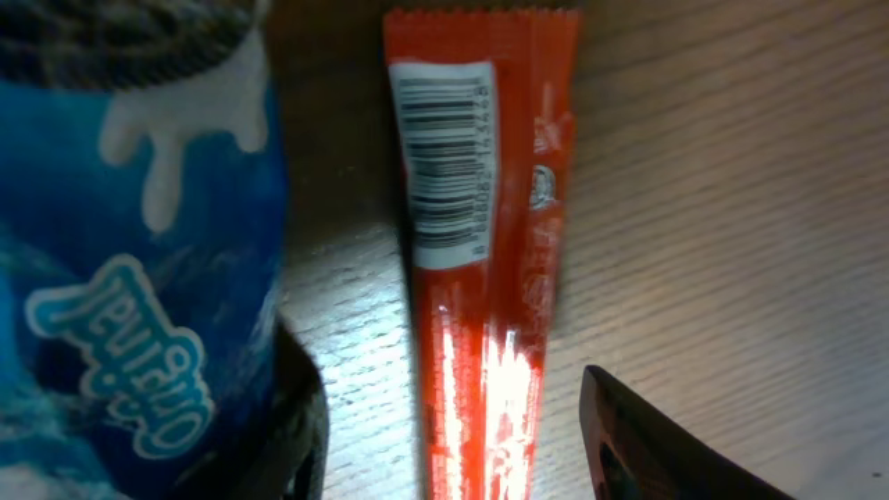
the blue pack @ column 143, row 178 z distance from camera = 4.0 cm
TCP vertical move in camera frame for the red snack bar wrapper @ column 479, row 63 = Up
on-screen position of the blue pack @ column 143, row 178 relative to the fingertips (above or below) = Above
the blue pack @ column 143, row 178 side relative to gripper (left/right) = Left
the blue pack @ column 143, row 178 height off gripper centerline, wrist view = 6.0 cm up
